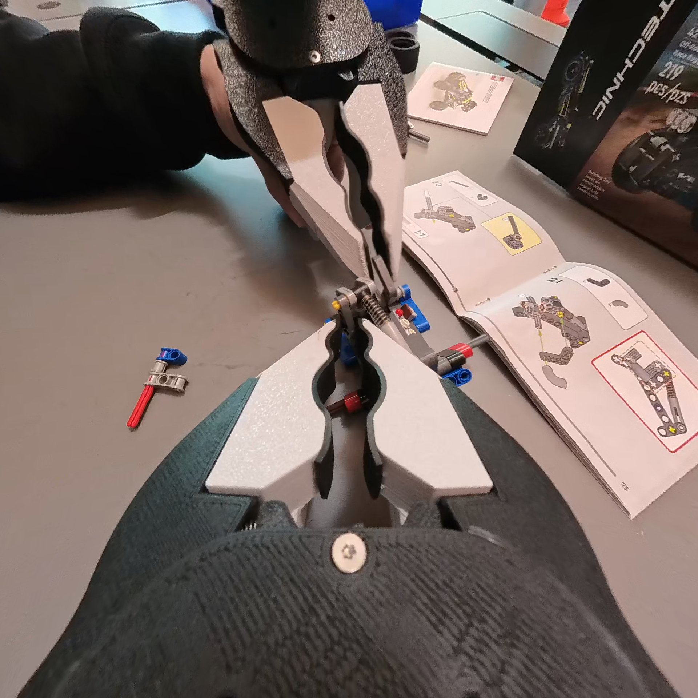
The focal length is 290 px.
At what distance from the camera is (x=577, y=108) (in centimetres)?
22.5

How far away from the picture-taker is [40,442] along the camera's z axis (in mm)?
159

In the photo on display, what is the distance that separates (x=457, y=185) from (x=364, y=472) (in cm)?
25.5

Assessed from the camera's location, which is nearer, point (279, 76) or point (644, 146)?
point (279, 76)

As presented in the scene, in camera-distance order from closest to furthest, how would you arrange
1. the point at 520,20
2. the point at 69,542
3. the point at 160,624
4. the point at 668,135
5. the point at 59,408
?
the point at 160,624 → the point at 69,542 → the point at 59,408 → the point at 668,135 → the point at 520,20

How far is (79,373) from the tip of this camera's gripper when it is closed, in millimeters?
168

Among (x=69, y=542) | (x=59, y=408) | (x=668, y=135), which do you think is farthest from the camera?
(x=668, y=135)

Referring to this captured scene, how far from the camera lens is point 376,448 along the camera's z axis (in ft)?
0.237

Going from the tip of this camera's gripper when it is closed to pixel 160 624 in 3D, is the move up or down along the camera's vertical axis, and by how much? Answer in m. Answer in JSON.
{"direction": "down", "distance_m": 0.054}

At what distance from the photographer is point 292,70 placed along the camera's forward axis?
14.3 centimetres

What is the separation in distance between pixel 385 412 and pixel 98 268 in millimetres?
251

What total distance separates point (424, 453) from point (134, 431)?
165 mm

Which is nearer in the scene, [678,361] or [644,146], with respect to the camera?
[678,361]

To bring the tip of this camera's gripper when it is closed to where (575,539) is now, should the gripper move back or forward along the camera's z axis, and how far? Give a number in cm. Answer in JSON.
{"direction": "back", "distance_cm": 9.7}

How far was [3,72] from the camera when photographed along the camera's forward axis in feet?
0.661

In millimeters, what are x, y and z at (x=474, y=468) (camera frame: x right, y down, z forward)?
(29, 28, 68)

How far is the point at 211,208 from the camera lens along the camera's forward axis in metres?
0.250

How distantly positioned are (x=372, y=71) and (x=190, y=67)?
0.134 m

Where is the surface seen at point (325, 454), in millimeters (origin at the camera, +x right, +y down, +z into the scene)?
(-6, 26, 71)

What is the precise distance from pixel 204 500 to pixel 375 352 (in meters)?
0.068

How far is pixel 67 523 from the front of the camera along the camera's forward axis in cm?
14.1

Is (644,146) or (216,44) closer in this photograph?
(216,44)

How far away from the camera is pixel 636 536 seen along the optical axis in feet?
0.456

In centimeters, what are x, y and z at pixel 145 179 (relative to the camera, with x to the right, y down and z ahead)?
(-18.8, -15.7, 27.1)

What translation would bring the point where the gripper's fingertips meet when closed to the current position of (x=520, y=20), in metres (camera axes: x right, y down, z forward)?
(0.272, -0.504, 0.310)

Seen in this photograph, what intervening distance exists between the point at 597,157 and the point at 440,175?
119 millimetres

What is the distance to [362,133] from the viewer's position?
151 mm
